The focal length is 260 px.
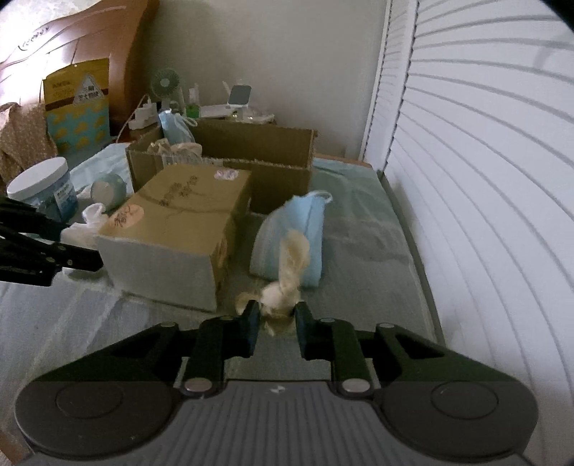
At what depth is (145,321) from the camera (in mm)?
176

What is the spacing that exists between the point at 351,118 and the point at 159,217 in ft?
2.918

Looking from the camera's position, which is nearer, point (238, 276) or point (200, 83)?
point (238, 276)

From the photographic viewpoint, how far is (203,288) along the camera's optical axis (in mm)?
174

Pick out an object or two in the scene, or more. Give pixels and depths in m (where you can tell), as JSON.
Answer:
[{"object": "fluffy cream cloth", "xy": [287, 283]}, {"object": "light blue face mask", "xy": [310, 222], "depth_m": 0.225}, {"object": "open cardboard box", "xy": [280, 179], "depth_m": 0.263}, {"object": "closed tan box", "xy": [172, 222], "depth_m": 0.175}]

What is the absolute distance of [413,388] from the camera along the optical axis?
0.051 m

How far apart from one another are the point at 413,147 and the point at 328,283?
0.254 meters

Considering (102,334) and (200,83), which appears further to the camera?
(200,83)

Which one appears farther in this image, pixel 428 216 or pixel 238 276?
pixel 428 216

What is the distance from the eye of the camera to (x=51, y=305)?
17.0cm

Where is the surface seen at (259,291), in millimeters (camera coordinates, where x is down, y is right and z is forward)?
(35, -14, 211)

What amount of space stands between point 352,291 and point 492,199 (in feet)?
0.454

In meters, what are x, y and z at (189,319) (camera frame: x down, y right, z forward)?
(0.053, -0.064, 0.183)

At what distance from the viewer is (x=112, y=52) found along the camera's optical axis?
0.624 meters

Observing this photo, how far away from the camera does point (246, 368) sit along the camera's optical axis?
0.159 m

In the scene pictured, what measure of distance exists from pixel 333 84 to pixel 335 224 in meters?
0.764

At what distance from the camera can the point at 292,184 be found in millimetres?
265

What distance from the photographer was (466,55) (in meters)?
0.165
